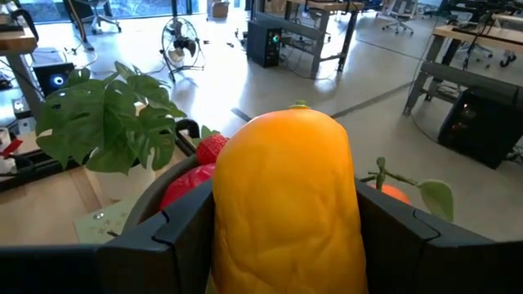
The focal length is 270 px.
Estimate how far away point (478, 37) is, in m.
2.121
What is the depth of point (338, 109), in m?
2.762
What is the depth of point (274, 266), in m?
0.074
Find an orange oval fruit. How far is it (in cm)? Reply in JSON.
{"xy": [285, 188], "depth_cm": 7.6}
